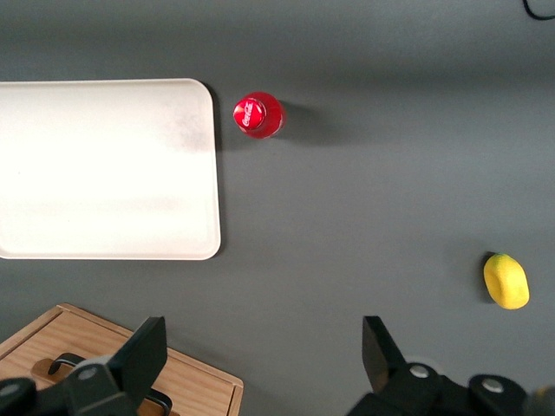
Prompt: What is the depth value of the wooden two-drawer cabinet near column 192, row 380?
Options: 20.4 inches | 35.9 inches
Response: 20.4 inches

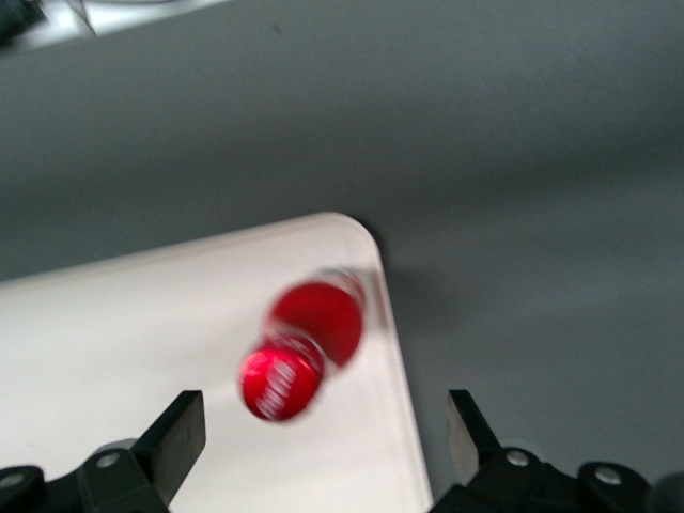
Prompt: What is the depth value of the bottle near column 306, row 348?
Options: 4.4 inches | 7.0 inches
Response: 7.0 inches

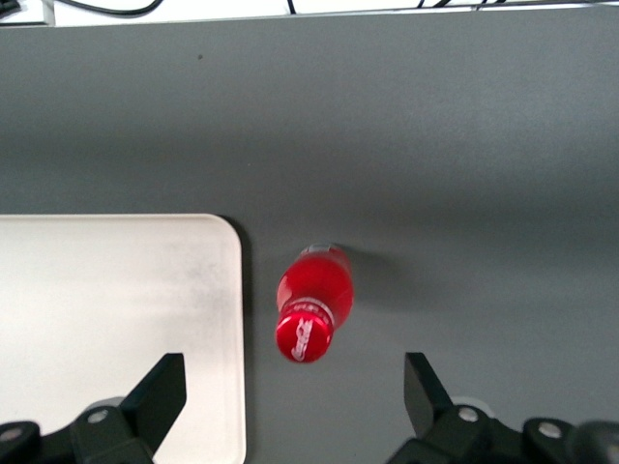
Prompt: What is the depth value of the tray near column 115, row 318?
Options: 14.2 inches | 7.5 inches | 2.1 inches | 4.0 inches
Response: 14.2 inches

